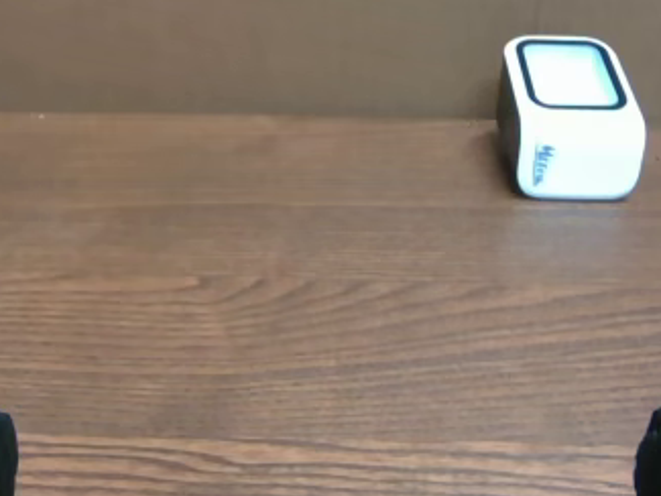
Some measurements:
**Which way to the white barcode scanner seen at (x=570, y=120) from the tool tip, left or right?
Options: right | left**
right

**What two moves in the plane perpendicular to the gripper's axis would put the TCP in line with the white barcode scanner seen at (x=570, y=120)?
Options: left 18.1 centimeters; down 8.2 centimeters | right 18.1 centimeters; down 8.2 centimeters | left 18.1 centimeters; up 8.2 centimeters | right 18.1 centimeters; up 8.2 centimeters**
right 18.1 centimeters; down 8.2 centimeters

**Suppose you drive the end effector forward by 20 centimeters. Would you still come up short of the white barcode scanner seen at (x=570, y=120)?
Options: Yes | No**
Yes

